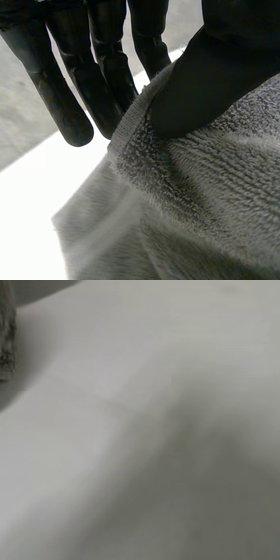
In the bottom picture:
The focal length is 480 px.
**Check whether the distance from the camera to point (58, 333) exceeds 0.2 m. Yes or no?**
Yes

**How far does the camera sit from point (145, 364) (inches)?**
Depth: 11.9 in.

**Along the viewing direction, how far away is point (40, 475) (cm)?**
Somewhere near 22.4 cm.

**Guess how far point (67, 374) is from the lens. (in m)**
It's 0.289 m away.

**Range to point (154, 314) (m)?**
That's 0.351 m.

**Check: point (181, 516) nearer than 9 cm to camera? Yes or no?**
No

